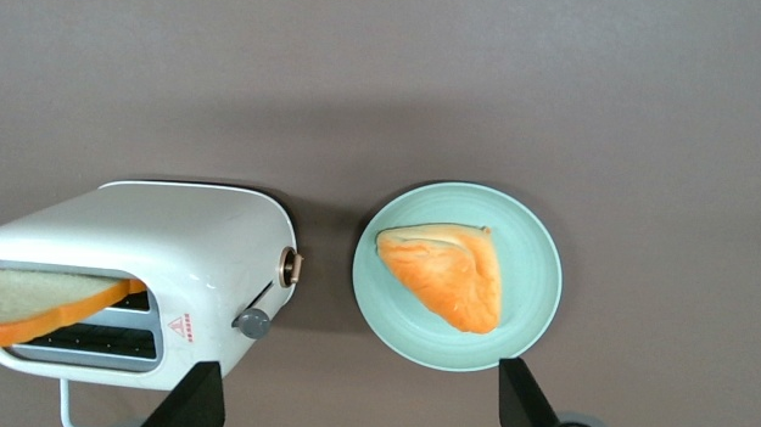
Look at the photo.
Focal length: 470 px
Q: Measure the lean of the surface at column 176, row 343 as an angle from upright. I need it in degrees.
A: around 88°
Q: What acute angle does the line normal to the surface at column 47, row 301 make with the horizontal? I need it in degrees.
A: around 4°
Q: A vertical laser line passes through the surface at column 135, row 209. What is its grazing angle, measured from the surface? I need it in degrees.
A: around 3°
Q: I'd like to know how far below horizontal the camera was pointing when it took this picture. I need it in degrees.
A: around 70°
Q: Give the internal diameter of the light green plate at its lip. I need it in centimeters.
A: around 19 centimetres
